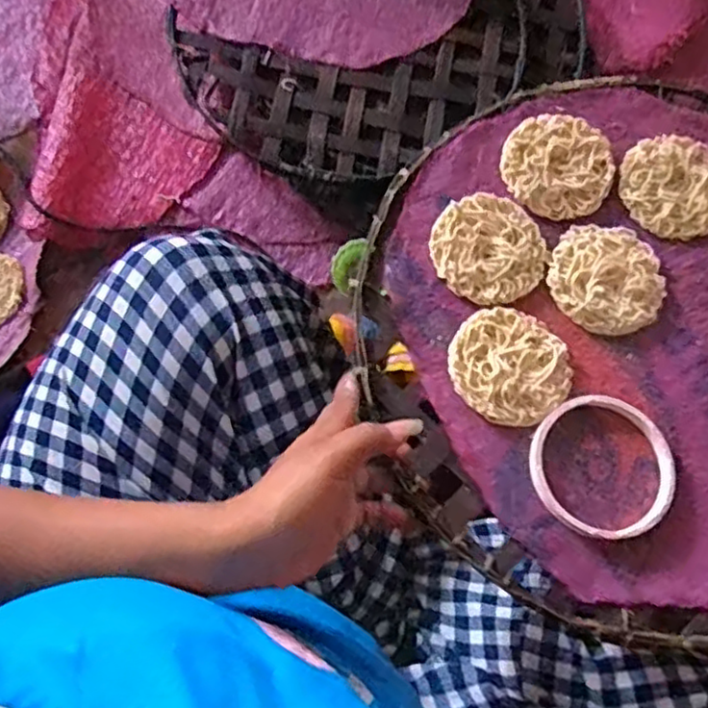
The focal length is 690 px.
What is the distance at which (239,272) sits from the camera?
1.585 feet

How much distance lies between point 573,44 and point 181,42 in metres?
0.410

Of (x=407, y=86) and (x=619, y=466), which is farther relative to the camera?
(x=407, y=86)

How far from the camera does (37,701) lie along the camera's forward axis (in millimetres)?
230

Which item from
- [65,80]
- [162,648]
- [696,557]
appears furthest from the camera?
[65,80]

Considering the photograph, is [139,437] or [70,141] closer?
[139,437]

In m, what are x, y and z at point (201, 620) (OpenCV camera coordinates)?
(-0.067, 0.118, 0.305)

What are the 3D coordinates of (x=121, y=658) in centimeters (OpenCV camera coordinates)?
(-8.9, 11.7, 26.5)

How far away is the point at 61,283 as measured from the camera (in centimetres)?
66.5

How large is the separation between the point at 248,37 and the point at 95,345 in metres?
0.401

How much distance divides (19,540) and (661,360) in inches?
15.77

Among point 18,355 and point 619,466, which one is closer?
point 619,466

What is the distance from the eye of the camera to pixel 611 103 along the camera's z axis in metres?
0.505

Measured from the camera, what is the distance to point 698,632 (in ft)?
1.355

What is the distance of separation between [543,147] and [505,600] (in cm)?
32.3

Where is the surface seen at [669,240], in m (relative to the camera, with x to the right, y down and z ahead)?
(0.221, -0.080, 0.484)

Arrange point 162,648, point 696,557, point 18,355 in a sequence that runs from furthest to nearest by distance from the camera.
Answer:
1. point 18,355
2. point 696,557
3. point 162,648

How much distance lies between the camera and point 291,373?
0.480m

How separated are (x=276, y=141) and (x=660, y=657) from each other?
540 mm

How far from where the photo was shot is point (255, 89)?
684 millimetres

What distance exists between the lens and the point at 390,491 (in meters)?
0.417

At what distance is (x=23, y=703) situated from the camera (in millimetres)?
226

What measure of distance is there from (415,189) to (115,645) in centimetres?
33.5
